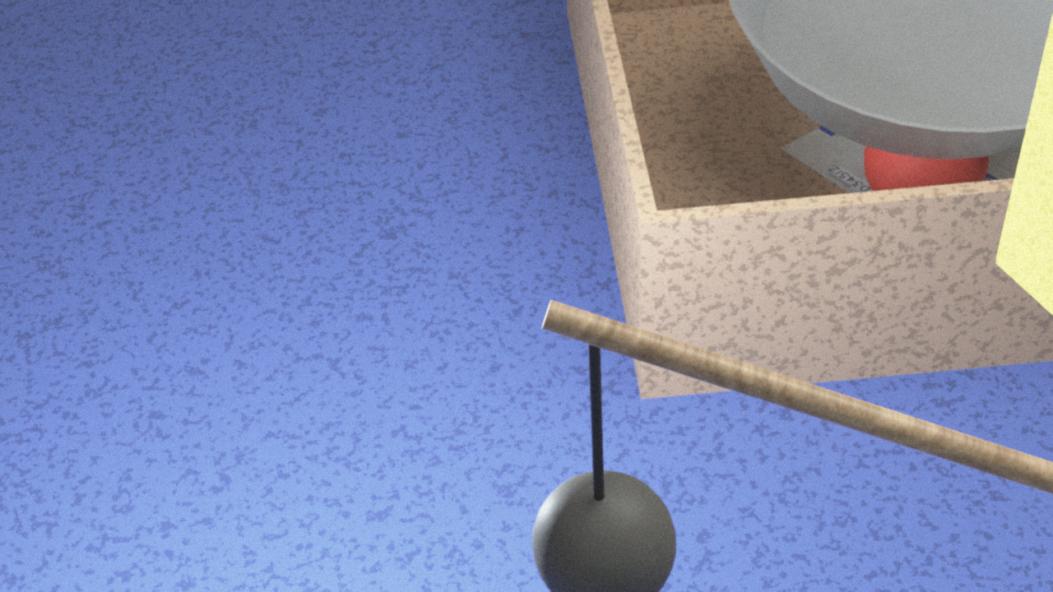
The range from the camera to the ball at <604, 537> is 10 inches.
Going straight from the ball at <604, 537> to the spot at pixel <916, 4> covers 26 inches.
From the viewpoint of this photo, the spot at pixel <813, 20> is 32 inches away.
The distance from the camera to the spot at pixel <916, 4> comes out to 33 inches.
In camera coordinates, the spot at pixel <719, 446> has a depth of 27 inches.
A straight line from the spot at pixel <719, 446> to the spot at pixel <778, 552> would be 3 inches long.
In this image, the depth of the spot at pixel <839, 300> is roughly 27 inches.
